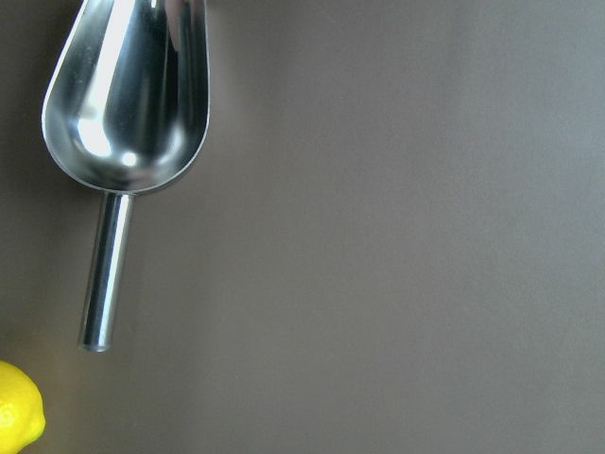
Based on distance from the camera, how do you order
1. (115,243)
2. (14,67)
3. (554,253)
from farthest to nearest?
(554,253), (14,67), (115,243)

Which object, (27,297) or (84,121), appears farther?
(27,297)

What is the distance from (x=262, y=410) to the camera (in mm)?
330

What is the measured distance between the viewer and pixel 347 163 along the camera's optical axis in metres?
0.316

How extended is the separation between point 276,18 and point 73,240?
8.34 inches

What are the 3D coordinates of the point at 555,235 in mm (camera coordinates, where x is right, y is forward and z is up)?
(190, 330, -8)

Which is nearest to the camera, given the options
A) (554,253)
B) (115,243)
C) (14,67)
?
(115,243)

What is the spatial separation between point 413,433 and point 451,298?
11.0cm

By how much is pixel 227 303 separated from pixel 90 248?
0.343 ft

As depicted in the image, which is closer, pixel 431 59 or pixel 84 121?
pixel 84 121

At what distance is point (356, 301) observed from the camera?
0.326 meters

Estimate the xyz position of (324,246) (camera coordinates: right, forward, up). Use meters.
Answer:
(0.015, 0.321, -0.015)

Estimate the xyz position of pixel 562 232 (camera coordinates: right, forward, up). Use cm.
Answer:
(19.6, 33.0, -0.5)

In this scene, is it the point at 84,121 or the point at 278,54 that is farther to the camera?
the point at 278,54

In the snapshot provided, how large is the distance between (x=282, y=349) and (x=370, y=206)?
0.409ft

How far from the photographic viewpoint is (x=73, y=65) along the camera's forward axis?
0.884ft

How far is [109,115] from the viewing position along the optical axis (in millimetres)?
285

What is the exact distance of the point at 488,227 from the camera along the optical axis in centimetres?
32.6

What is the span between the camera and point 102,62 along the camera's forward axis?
280mm

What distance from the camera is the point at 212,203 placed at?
0.313 metres

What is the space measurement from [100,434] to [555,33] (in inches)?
17.53

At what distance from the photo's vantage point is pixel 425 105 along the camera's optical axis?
12.41 inches

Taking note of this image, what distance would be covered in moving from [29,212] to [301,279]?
19.7cm
